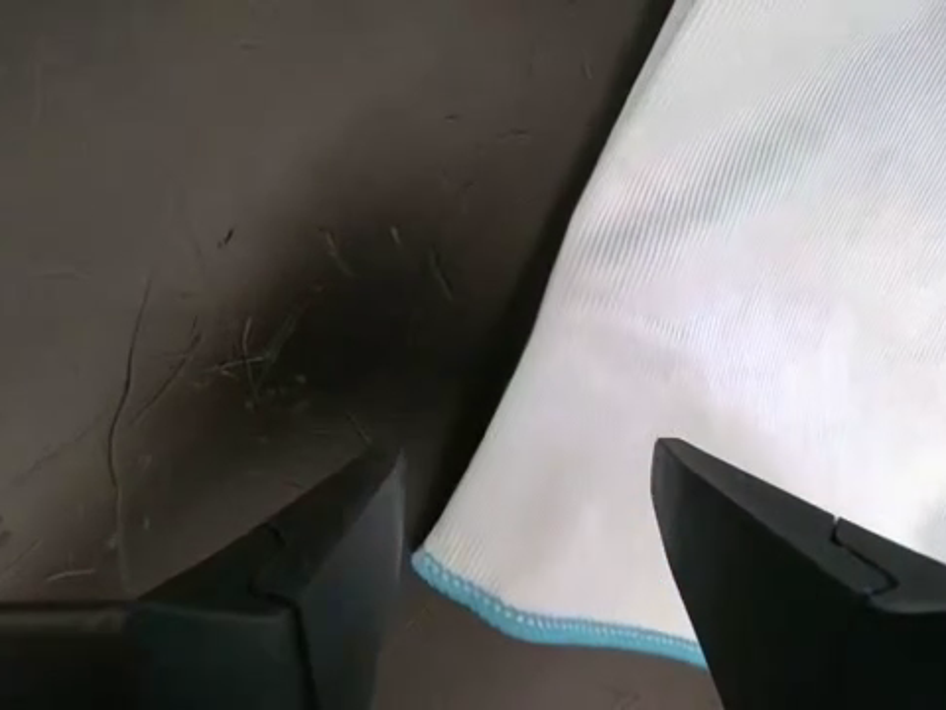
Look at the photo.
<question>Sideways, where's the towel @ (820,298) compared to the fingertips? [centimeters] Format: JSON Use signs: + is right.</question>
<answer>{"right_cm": 7.8}</answer>
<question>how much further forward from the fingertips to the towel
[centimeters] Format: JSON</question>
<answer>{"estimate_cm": 6.1}</answer>
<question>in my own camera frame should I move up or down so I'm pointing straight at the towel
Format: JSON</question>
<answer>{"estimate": "up"}</answer>
